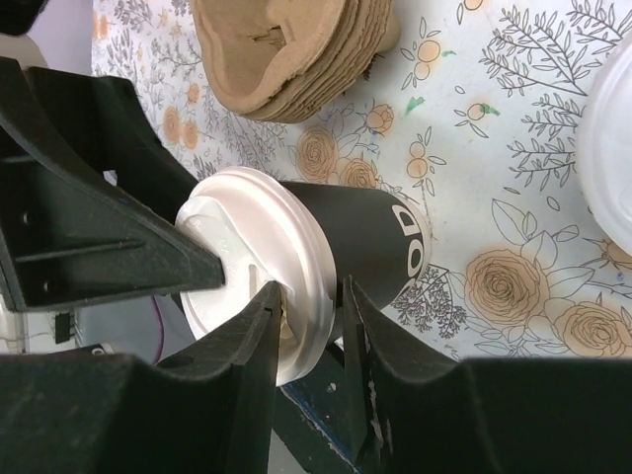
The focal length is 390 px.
left or right from the fingertips to the lid at pixel column 240, row 214: left
gripper approach distance the lid at pixel column 240, row 214 (inches): 0.7
the cup at pixel column 303, row 236 fingertip range (inches): 1.0
